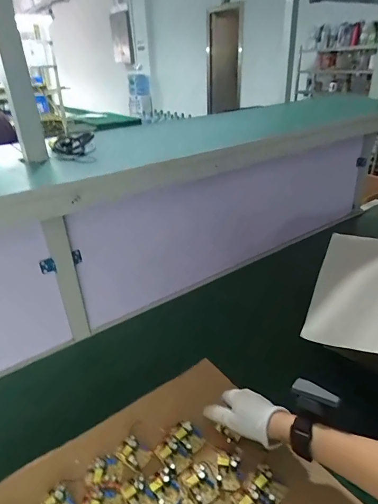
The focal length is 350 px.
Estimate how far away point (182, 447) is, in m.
0.518
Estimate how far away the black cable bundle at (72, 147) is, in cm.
71.7
